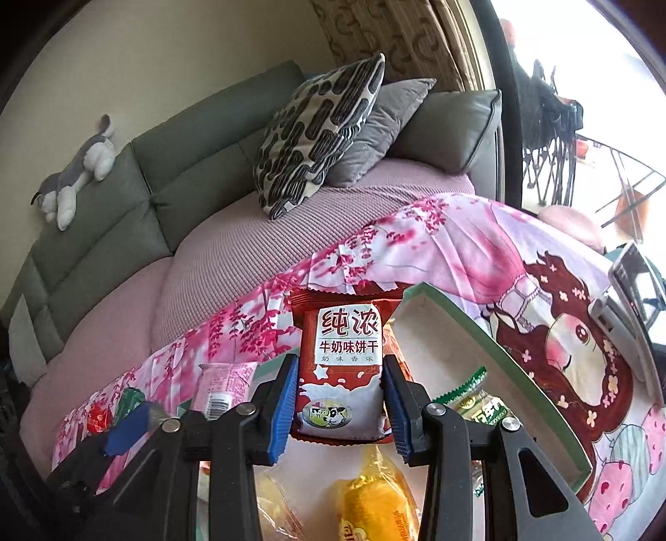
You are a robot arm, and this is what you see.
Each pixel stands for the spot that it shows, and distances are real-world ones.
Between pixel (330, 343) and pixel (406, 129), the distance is sixty-two centimetres.
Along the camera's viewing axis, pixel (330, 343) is twelve centimetres out.
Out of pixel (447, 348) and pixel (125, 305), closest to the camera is pixel (447, 348).
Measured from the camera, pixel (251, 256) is forty-three centimetres away.
